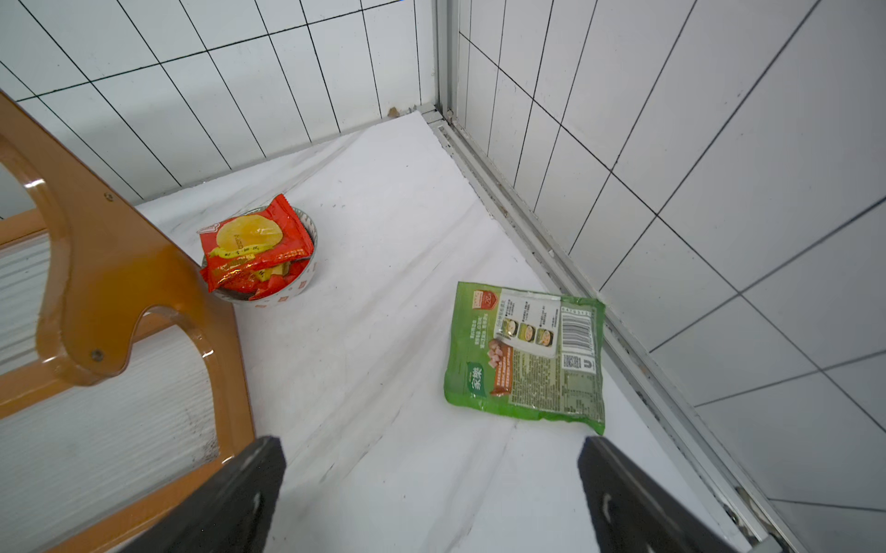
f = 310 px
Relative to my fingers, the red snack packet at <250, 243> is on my left.
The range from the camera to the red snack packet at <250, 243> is 31.6 cm.
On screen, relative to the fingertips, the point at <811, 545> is lower.
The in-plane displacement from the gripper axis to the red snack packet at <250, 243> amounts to 18.6 cm left and 2.5 cm down.
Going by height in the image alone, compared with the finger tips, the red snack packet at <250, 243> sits higher.
